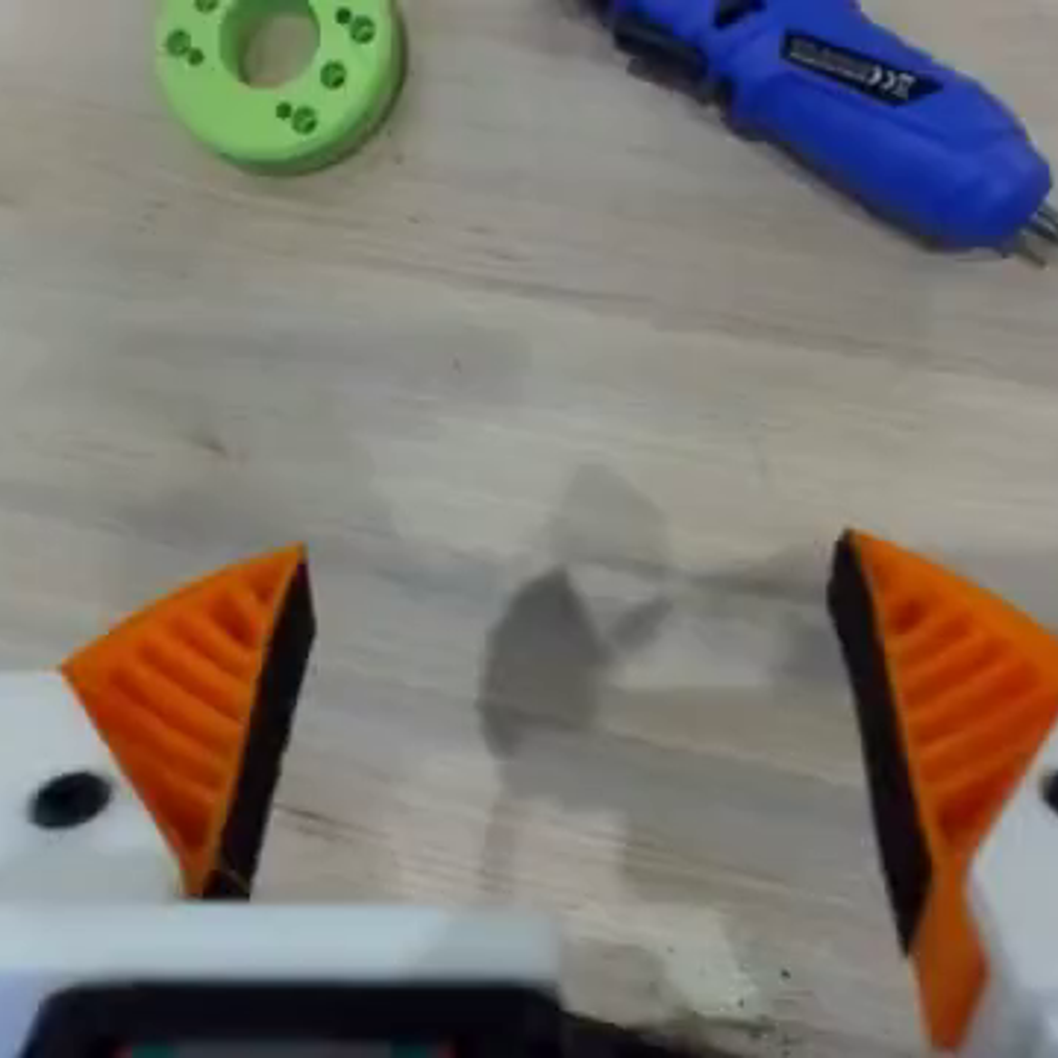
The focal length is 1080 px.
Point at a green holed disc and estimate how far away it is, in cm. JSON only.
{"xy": [286, 127], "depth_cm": 38.8}
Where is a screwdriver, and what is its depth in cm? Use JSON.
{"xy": [815, 77], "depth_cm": 34.9}
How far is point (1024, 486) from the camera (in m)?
0.37
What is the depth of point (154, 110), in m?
0.41
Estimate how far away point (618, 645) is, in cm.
38.5
